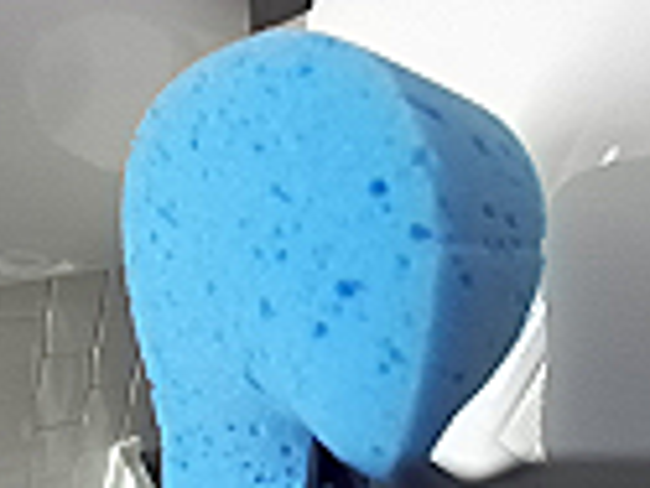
What depth would a depth sensor at the camera report for the spot at pixel (39, 225) (centimeters)? Digits only.
=> 41.2
Between the spot at pixel (80, 101) and the spot at pixel (91, 210), how far is it (centimeters)? Digits only.
=> 10.5
Now determine: the spot at pixel (117, 116) or the spot at pixel (2, 412), which is farther from the camera?
=> spot at pixel (2, 412)
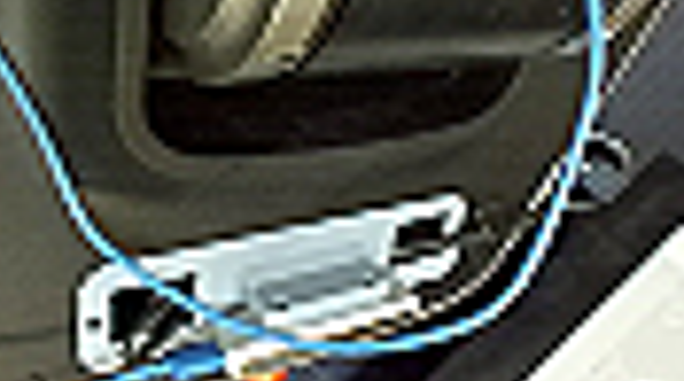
What depth would a depth sensor at the camera report for the spot at pixel (97, 50) (centimeters)? Digits only.
=> 23.2
Between the spot at pixel (89, 190) and the spot at pixel (400, 112), how far is it (centimeters)? Digits only.
=> 15.2
Now determine: the spot at pixel (167, 19) or the spot at pixel (400, 112), which is farther from the camera?
=> spot at pixel (400, 112)
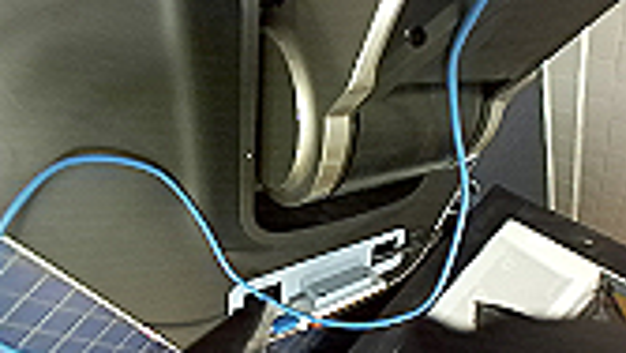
What depth would a depth sensor at the camera report for the spot at pixel (159, 159) (centimeters)? Digits only.
=> 22.6
Between the spot at pixel (35, 317) and the spot at pixel (159, 159), how far is it (centimeters)? Digits only.
=> 52.4
Now determine: the spot at pixel (35, 317) or the spot at pixel (417, 58), which is farther from the camera?
=> spot at pixel (35, 317)
